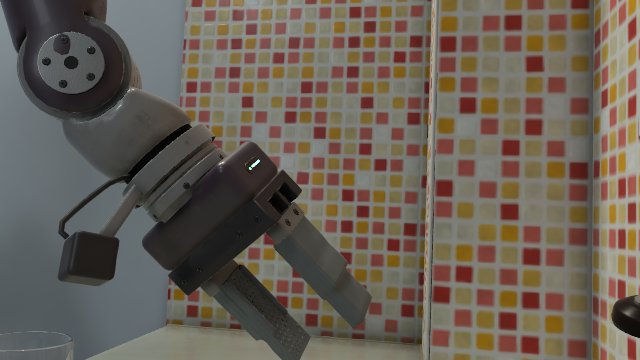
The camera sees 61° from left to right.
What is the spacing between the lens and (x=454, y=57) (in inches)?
26.10

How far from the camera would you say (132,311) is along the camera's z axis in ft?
3.047

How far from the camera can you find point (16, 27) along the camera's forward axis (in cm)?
32.5

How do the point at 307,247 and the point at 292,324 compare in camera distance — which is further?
the point at 292,324

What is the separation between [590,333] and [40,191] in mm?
893

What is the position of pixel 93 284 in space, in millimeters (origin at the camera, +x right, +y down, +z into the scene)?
(-123, 57, 298)

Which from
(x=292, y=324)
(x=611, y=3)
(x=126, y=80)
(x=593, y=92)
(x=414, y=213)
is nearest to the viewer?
(x=126, y=80)

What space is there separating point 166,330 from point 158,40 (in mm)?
495

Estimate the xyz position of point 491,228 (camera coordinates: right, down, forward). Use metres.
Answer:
(0.201, 0.057, 0.640)

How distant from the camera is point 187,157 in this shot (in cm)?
33.4

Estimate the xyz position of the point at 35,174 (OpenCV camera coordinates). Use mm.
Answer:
(-510, -10, 980)

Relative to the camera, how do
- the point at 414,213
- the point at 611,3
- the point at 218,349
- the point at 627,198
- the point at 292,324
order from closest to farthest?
the point at 292,324 < the point at 627,198 < the point at 611,3 < the point at 218,349 < the point at 414,213

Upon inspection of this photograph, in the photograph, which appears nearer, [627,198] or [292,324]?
[292,324]

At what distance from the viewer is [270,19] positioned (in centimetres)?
92.3

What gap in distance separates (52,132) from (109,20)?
0.739 feet

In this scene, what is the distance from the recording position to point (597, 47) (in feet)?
2.046

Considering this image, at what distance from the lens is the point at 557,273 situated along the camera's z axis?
0.624m

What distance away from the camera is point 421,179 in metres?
0.860

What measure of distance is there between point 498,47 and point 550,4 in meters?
0.078

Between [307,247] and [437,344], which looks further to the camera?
[437,344]

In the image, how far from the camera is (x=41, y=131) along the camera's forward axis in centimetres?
98.5

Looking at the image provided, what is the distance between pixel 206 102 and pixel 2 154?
1.308 feet

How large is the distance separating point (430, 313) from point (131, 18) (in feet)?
2.372
